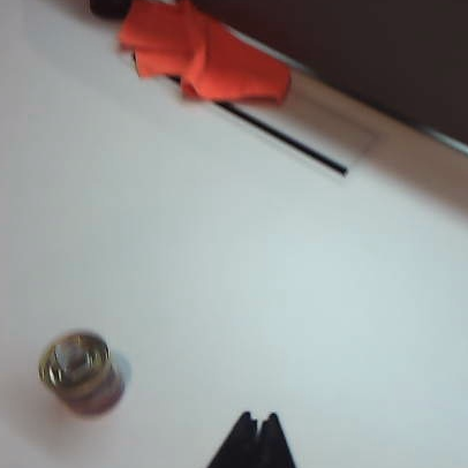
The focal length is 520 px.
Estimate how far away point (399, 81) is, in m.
0.678
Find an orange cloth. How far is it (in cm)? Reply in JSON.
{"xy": [178, 40], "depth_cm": 79.0}
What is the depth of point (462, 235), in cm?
63.9
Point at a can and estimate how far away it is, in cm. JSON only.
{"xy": [77, 369], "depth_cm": 42.7}
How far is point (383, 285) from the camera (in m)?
0.587
